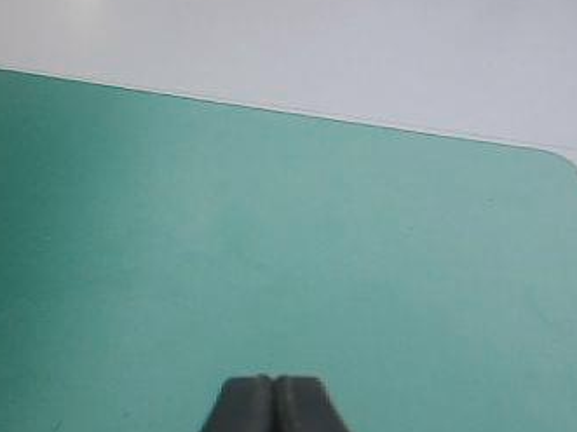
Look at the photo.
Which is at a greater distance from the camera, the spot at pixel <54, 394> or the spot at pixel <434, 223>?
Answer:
spot at pixel <434, 223>
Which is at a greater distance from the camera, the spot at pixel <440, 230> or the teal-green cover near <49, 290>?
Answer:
spot at pixel <440, 230>
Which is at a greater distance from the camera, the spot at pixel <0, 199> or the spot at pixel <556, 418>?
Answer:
spot at pixel <0, 199>
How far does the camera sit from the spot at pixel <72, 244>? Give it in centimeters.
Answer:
58.1
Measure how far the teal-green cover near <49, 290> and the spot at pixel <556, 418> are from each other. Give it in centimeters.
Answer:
31.7
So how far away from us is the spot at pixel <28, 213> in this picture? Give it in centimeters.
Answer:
60.4
